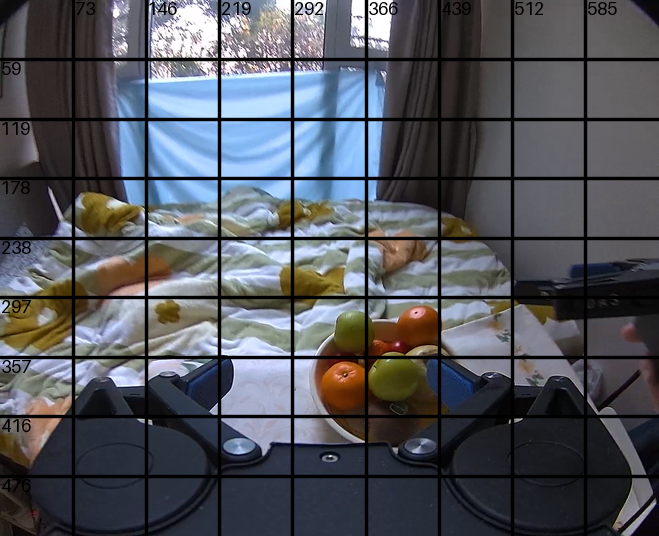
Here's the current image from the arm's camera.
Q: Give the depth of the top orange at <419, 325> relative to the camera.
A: ~0.367 m
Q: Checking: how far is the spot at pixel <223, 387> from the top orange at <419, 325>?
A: ~0.287 m
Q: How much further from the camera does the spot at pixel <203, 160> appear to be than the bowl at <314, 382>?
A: ~0.963 m
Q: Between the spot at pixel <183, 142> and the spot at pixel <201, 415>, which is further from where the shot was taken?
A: the spot at pixel <183, 142>
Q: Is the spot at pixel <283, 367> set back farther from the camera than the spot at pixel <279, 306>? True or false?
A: false
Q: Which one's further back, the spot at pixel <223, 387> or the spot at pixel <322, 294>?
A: the spot at pixel <322, 294>
